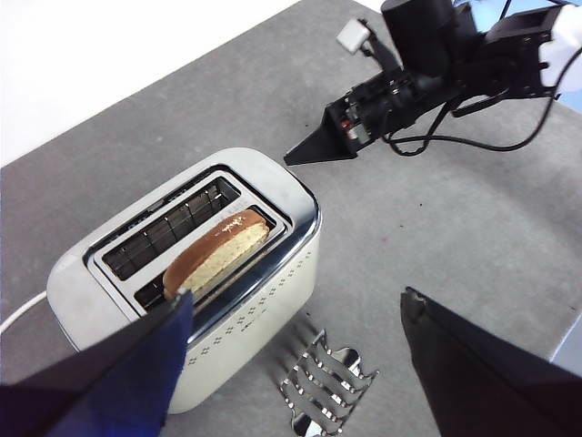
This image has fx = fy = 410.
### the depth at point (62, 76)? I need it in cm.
approximately 65.5 cm

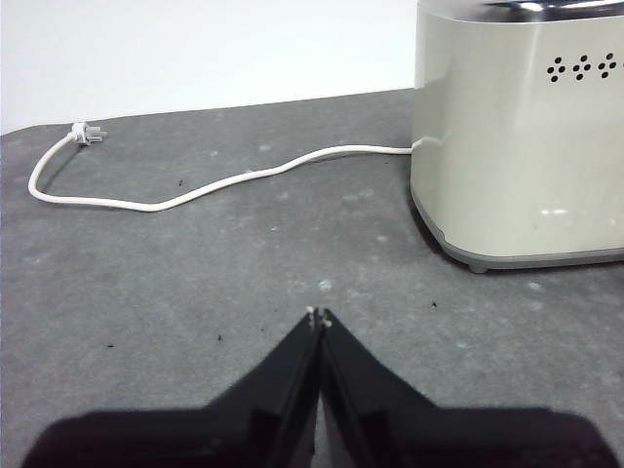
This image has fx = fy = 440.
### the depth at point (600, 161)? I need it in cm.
approximately 26.4 cm

